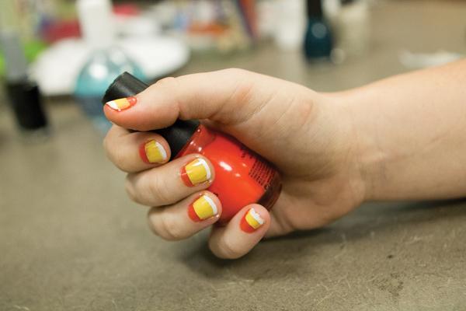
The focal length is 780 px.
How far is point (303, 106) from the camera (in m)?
0.300
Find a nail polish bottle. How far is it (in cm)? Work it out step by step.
Pixel: (220, 153)
Edges: (115, 80), (273, 203)
Size in the image = √((273 − 115)² + (203 − 80)²) = 200 px
True size ≈ 7.3 cm
Depth = focal length × true size ÷ size in the image = 780 × 7.3 ÷ 200 = 28.5 cm
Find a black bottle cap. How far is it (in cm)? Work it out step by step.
Pixel: (168, 133)
Edges: (113, 81), (188, 141)
Size in the image = √((188 − 113)² + (141 − 81)²) = 96 px
True size ≈ 3.5 cm
Depth = focal length × true size ÷ size in the image = 780 × 3.5 ÷ 96 = 28.4 cm
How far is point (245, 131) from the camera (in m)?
0.296
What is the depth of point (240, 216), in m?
0.288
